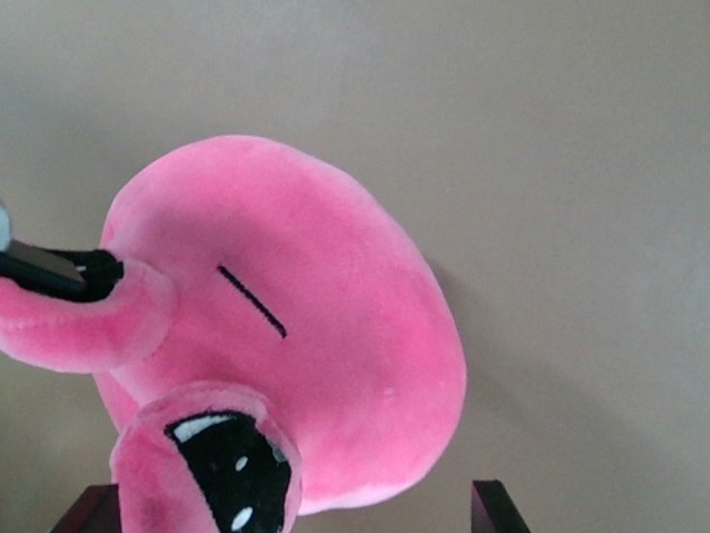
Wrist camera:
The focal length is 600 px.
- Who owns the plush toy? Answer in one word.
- Unknown
- Give me the depth of the spot at column 217, row 495. Use centimeters.
- ~17.8 cm
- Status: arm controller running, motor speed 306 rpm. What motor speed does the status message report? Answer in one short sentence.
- The reported motor speed is 306 rpm.
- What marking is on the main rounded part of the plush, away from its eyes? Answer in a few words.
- A short, straight black line
- Estimate depth: the spot at pixel column 13, row 8. Use centimeters.
- ~75.9 cm
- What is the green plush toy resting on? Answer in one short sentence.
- The plush toy is pink, not green, and it's on a plain greyish-beige surface.
